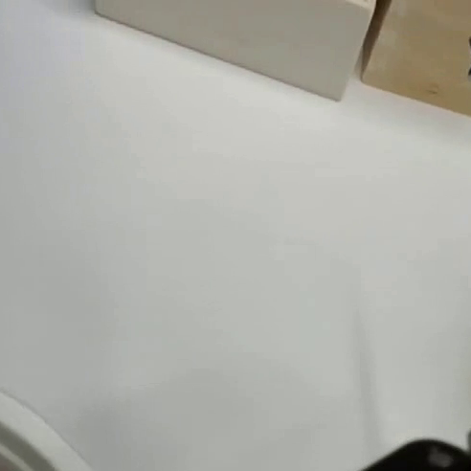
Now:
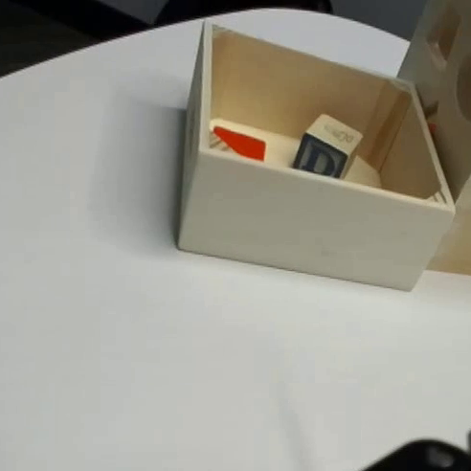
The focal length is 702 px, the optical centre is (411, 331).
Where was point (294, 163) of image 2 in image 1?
out of view
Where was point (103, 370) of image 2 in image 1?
out of view
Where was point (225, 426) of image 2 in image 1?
[77, 177]
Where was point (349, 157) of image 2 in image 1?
out of view
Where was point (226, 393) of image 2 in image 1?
[91, 150]
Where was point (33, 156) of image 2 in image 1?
out of view
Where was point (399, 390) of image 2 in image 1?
[281, 187]
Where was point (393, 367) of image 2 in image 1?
[285, 166]
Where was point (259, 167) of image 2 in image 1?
out of view
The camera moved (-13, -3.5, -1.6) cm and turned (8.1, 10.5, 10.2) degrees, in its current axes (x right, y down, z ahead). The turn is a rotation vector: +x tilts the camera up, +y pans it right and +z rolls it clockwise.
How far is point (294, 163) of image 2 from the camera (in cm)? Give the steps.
Match in image 1: out of view, so can't triangulate
Depth by eye ≈ 43.2 cm
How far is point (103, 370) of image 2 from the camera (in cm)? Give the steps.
Match in image 1: out of view, so can't triangulate
Depth by eye ≈ 29.5 cm
